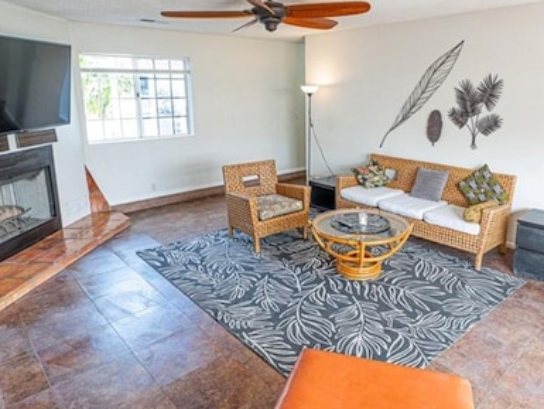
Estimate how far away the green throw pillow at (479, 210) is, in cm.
387.3
